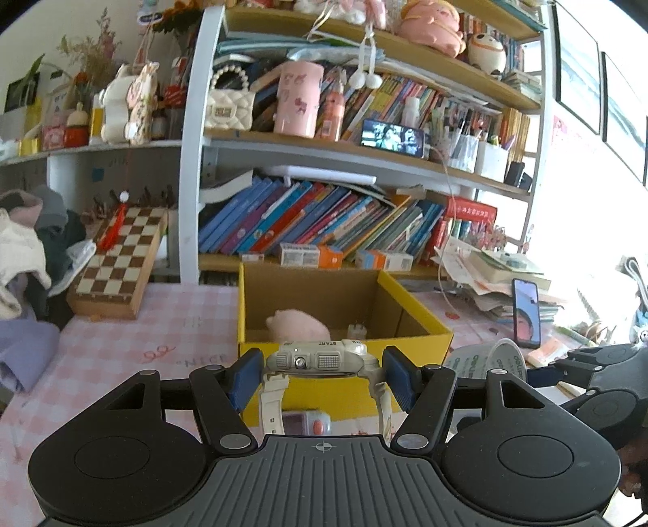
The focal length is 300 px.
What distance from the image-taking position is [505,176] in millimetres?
743

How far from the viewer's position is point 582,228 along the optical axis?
3.995 ft

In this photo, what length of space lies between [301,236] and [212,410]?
67.7cm

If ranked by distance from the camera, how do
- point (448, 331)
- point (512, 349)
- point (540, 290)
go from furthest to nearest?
point (540, 290) > point (448, 331) > point (512, 349)

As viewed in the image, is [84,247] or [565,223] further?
[565,223]

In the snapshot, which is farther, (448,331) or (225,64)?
(225,64)

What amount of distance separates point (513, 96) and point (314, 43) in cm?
59.2

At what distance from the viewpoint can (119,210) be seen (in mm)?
528

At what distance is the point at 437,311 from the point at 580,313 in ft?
3.370

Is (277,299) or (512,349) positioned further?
(277,299)

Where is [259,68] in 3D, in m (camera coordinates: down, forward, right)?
(-0.451, 0.523, -0.140)

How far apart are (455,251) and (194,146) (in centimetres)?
71.1

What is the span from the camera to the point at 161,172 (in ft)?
2.490

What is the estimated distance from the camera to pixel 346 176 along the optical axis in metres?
0.601

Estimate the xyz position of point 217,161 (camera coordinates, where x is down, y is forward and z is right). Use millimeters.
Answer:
(-339, 787, -311)

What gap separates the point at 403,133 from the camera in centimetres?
63.4

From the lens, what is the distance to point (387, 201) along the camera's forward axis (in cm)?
80.4

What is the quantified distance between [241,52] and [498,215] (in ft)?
3.020

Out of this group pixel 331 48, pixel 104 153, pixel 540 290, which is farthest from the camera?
pixel 104 153

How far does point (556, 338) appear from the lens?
0.593 metres

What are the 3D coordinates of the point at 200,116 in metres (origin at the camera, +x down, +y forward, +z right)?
(-0.319, 0.493, -0.244)

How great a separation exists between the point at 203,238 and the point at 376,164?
46.5cm

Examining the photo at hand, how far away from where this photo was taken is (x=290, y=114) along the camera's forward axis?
53.8 cm
